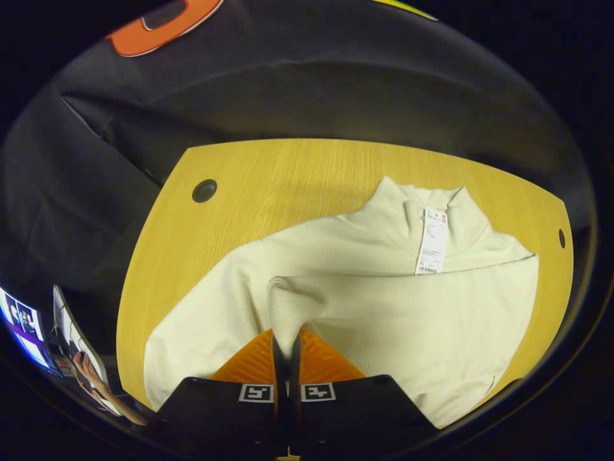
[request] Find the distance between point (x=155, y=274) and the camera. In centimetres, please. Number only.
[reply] 28.6
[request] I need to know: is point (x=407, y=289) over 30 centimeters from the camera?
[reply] Nope
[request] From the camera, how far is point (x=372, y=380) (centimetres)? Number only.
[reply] 6.3
